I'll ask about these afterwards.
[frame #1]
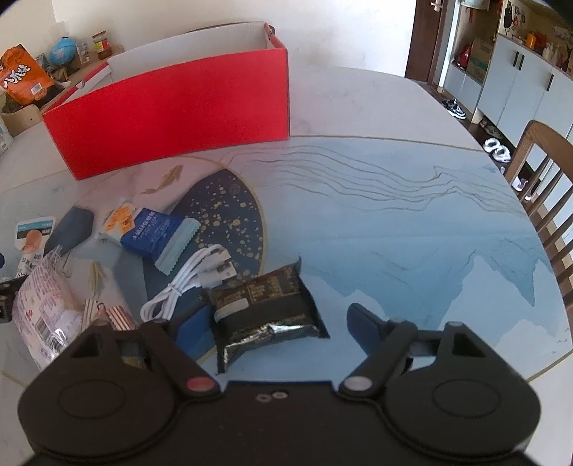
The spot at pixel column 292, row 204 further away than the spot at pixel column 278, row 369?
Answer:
yes
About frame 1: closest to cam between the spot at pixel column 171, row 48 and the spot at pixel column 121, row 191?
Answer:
spot at pixel column 121, row 191
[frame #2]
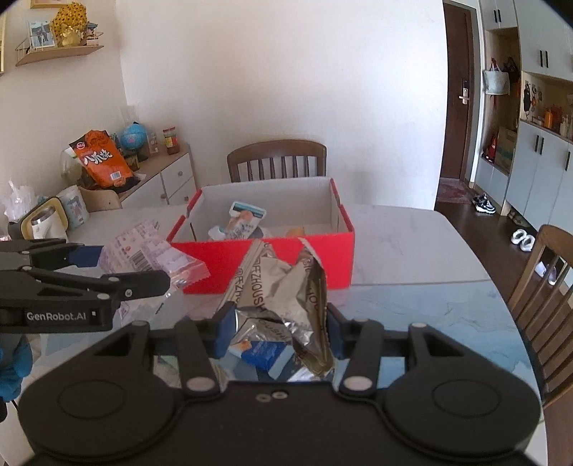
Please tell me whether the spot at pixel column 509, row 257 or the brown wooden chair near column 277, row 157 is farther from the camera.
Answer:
spot at pixel column 509, row 257
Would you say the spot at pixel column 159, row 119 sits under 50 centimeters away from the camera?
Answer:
no
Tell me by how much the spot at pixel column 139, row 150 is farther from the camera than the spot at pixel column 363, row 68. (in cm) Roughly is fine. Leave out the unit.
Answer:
26
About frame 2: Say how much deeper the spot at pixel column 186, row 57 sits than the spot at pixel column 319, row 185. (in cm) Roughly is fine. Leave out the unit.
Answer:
46
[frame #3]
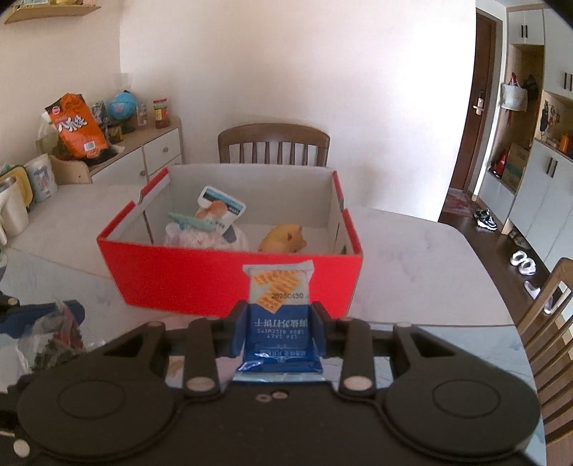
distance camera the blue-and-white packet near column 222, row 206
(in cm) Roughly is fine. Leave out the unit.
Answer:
38
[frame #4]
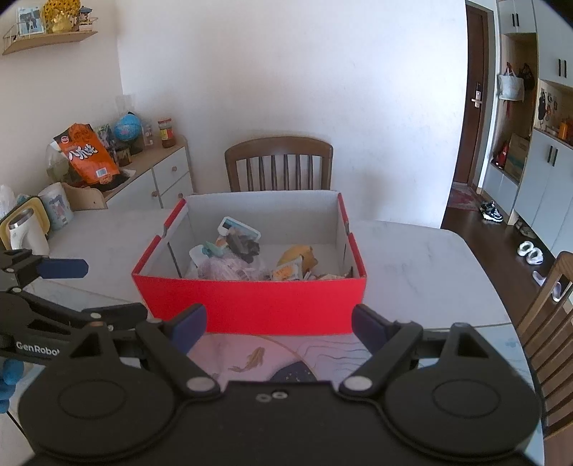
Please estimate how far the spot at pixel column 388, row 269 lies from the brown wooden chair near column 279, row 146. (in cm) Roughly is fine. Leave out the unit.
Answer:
81
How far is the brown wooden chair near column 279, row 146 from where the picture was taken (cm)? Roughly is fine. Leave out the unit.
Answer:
107
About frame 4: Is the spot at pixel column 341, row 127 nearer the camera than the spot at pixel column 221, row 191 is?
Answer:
yes
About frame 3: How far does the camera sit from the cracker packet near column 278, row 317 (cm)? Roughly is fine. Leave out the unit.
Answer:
14
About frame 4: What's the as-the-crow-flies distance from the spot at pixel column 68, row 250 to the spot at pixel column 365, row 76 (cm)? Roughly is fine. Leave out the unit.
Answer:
119
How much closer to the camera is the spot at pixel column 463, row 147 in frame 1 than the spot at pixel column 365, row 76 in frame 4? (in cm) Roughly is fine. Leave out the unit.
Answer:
60
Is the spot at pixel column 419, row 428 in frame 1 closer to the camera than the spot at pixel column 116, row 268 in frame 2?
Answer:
yes
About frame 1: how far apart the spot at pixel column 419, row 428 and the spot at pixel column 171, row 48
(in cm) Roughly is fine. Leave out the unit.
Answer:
49
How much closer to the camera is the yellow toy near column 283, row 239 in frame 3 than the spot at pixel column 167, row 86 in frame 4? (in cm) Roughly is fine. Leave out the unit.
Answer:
66
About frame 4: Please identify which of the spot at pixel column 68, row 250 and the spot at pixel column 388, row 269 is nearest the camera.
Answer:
spot at pixel column 388, row 269
